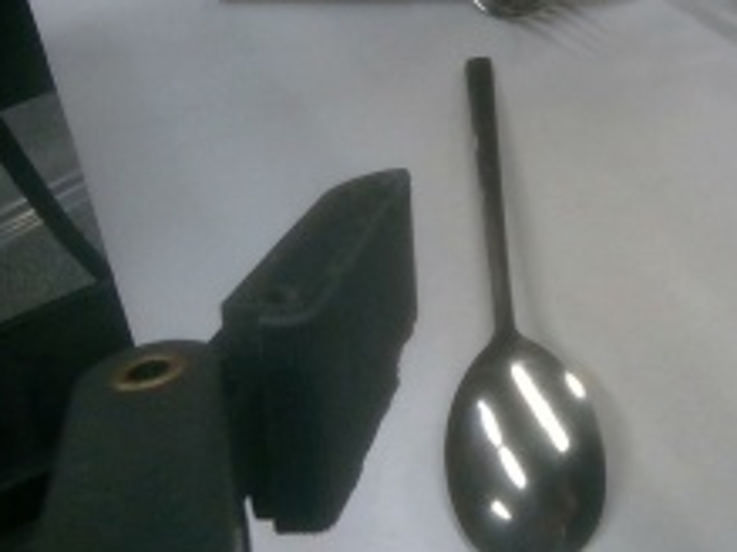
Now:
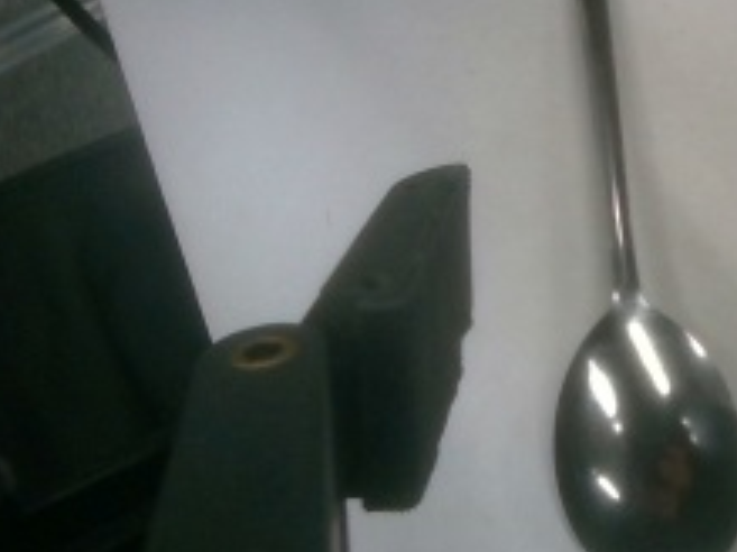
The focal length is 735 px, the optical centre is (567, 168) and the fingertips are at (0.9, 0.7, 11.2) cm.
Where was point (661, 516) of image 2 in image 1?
[552, 535]
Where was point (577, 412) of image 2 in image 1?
[465, 443]
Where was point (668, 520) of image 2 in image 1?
[558, 538]
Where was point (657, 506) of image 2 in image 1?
[549, 526]
